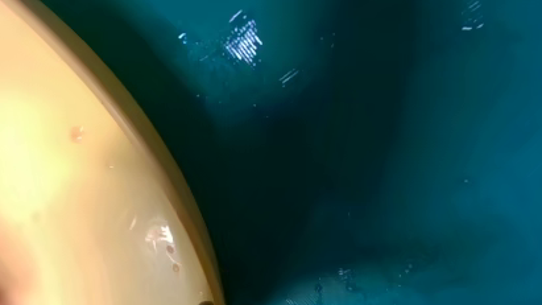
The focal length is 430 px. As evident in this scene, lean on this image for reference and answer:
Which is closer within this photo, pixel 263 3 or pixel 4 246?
pixel 263 3

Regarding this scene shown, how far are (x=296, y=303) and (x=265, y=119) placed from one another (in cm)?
4.3

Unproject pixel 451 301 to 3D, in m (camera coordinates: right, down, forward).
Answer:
(0.038, 0.031, 0.093)

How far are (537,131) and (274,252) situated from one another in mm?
52

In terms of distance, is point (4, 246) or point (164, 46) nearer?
point (164, 46)

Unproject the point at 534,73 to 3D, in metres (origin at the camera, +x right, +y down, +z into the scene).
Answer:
(0.041, -0.012, 0.072)

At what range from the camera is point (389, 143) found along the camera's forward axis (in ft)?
0.262

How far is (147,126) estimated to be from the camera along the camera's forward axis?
8.5 centimetres

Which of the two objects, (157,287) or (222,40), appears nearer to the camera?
(222,40)

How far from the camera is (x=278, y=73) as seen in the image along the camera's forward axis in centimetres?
7.6

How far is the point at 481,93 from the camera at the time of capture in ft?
0.244

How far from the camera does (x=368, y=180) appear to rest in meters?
0.083

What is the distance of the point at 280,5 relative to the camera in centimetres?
7.2

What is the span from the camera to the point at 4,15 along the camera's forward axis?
0.266 feet

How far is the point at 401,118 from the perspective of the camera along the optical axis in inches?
3.06

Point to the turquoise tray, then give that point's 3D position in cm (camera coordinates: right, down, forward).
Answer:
(441,132), at (2.9, -0.3, 7.8)

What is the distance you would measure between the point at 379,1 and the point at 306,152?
2.8 cm

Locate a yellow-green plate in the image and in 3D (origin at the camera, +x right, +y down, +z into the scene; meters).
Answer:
(32, 185), at (-0.055, 0.007, 0.092)
